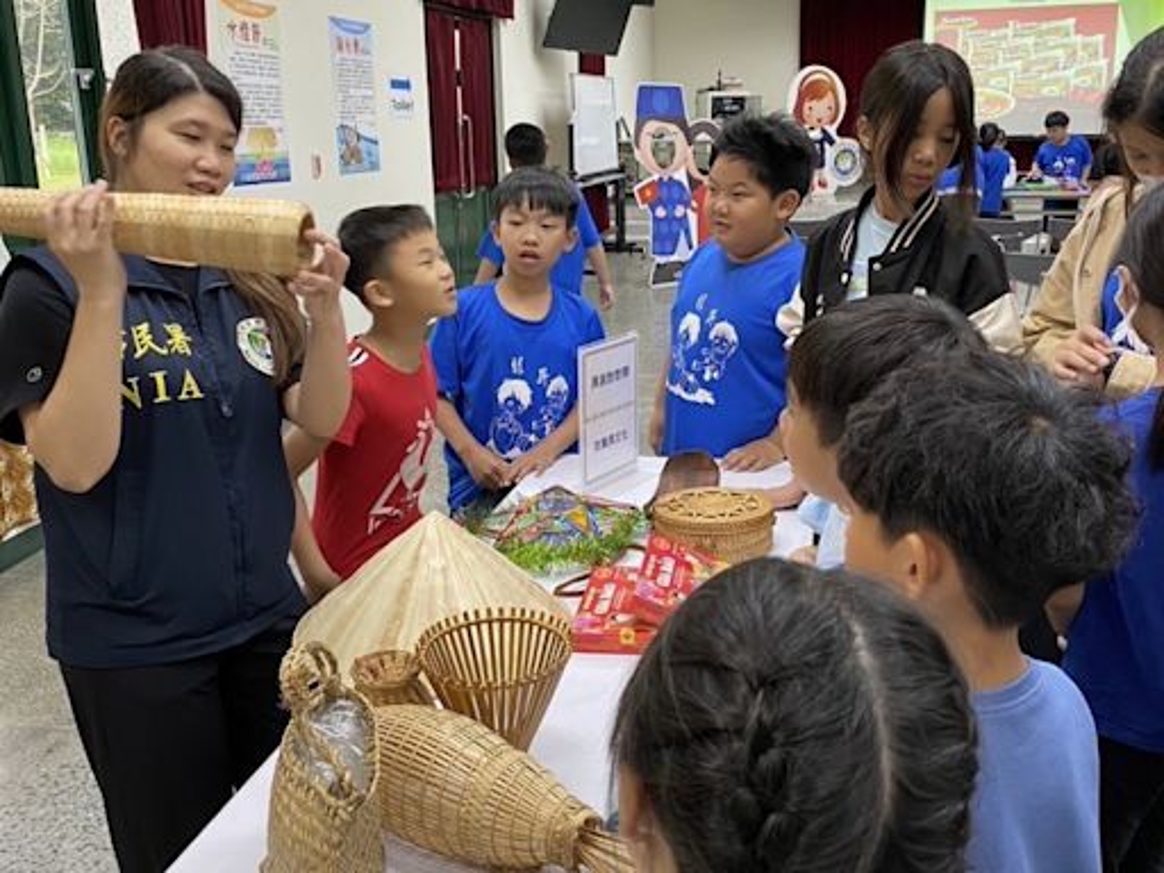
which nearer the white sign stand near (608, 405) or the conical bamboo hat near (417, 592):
conical bamboo hat
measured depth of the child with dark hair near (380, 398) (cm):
305
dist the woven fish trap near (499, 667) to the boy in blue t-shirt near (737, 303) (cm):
138
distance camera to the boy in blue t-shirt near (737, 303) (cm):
346
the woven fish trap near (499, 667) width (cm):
20
